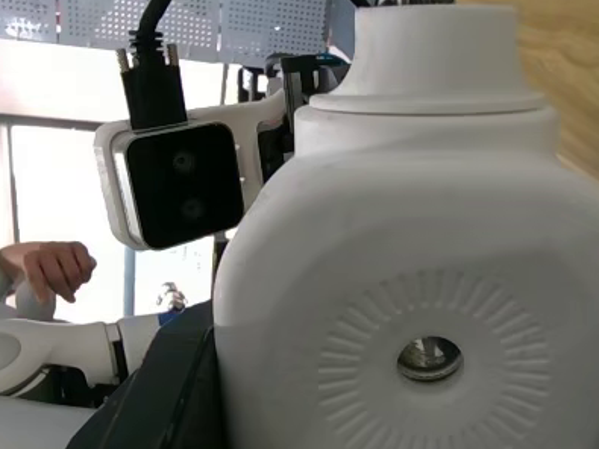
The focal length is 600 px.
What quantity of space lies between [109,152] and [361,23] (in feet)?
0.538

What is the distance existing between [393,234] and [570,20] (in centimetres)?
45.0

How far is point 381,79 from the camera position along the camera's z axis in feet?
0.245

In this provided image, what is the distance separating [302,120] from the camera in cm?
8.0

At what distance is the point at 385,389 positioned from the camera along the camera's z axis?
77 millimetres

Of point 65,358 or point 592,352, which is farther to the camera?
point 65,358

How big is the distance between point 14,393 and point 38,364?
0.023 m

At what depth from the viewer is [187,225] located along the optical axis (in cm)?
23.2

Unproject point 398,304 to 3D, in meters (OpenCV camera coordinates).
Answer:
(0.012, 0.010, 0.072)

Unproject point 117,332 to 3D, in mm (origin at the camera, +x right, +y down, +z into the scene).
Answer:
(-125, 76, 424)

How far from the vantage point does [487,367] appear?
7.4 cm

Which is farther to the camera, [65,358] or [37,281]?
[37,281]

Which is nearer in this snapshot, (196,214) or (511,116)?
(511,116)

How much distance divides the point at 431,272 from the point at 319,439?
2.8cm

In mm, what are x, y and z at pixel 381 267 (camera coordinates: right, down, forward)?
(10, 5, 70)

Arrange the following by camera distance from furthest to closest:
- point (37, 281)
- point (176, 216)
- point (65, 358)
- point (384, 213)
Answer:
point (37, 281), point (65, 358), point (176, 216), point (384, 213)

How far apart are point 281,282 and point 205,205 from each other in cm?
16.6

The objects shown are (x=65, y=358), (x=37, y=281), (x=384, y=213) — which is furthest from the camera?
(x=37, y=281)

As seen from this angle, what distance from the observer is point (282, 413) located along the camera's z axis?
7.7 cm

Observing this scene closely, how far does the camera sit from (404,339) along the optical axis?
2.93 inches

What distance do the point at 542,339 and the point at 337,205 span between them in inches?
1.22

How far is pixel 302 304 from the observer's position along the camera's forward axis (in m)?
0.073

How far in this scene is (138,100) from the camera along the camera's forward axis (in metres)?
0.224
